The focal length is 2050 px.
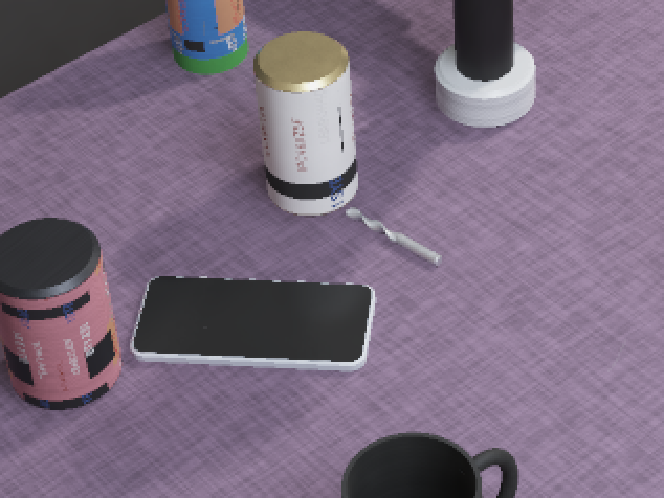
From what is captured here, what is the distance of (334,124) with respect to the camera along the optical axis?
141.4 cm

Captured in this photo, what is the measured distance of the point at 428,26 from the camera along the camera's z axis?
1.623 meters

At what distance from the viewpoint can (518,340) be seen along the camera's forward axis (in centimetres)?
136.6

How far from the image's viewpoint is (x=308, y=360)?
135.4 cm

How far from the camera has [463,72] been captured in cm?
151.5

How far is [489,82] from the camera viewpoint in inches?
59.48

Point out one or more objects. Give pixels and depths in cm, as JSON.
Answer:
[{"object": "phone", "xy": [254, 323], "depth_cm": 138.2}]

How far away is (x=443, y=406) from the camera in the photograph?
52.23 inches

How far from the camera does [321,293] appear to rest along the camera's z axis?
1.398m
